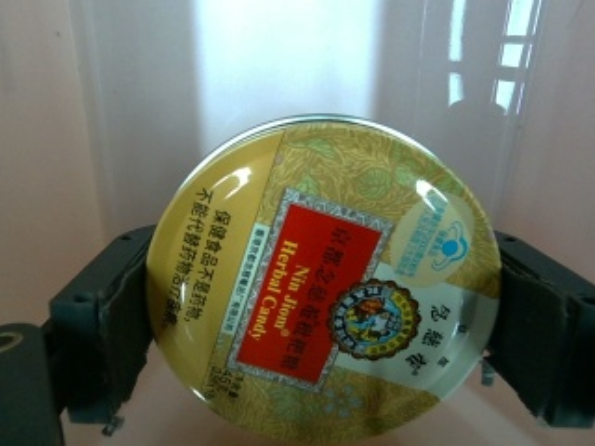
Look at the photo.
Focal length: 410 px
- Would the round tin near (x=322, y=261) go between two walls 30 millimeters apart?
- No.
- Where along the depth axis is the round tin near (x=322, y=261), counting from the camera? I need it in millimeters.
- 68 millimeters, roughly.
